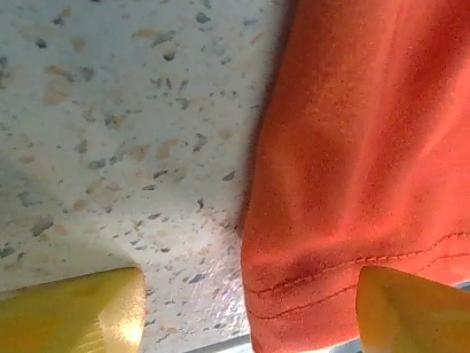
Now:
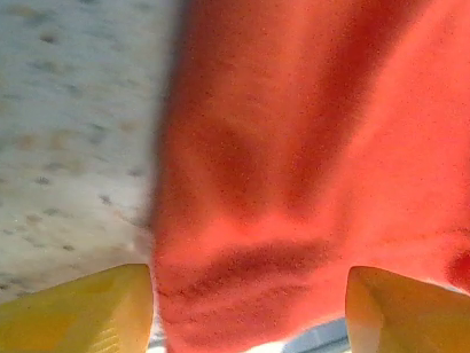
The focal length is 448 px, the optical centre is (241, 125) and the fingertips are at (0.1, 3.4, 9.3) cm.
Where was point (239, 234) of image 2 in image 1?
[320, 233]
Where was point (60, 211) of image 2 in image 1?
[161, 216]
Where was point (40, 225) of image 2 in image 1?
[143, 229]
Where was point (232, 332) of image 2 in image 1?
[315, 326]
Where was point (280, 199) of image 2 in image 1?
[358, 199]
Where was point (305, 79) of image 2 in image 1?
[388, 81]
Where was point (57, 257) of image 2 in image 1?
[154, 258]
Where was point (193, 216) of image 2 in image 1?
[279, 216]
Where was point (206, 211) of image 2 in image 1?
[291, 211]
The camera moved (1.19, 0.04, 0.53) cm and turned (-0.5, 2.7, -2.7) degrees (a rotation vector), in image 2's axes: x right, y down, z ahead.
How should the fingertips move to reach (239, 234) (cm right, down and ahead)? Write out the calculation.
In image 1: (320, 233)
Lens distortion: small
With the camera's turn undone = (320, 233) rotated by (0.5, -2.7, 2.7) degrees = (293, 231)
Parallax in x = 293 - 239 = 54 px
Pixels from centre = 293 - 241 = 52 px
Depth = (focal length * move right - pixels from centre * move ahead) / parallax = (448 * 1.19 - 52 * 0.53) / 54 = (533.12 - 27.56) / 54 = 505.56 / 54 = 9.4 cm
Right of the camera = (x - centre x) * depth / focal length = (239 - 241) * 9.4 / 448 = 0.0 cm
Down from the camera = (y - centre y) * depth / focal length = (234 - 125) * 9.4 / 448 = 2.3 cm
Offset = (right, down, depth) - fingertips = (0.0, 2.3, 9.4) - (0.1, 3.4, 9.3) = (-0.1, -1.1, 0.1) cm
Between the fingers? maybe
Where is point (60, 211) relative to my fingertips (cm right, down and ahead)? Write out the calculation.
In image 1: (161, 216)
Lens distortion: small
With the camera's turn undone = (161, 216) rotated by (0.5, -2.7, 2.7) degrees = (135, 208)
Parallax in x = 135 - 60 = 75 px
Pixels from centre = 135 - 241 = -106 px
Depth = (focal length * move right - pixels from centre * move ahead) / parallax = (448 * 1.19 - (-106) * 0.53) / 75 = (533.12 - (-56.18)) / 75 = 589.3 / 75 = 7.9 cm
Right of the camera = (x - centre x) * depth / focal length = (60 - 241) * 7.9 / 448 = -3.2 cm
Down from the camera = (y - centre y) * depth / focal length = (211 - 125) * 7.9 / 448 = 1.5 cm
Offset = (right, down, depth) - fingertips = (-3.2, 1.5, 7.9) - (0.1, 3.4, 9.3) = (-3.3, -1.9, -1.4) cm
Between the fingers? no
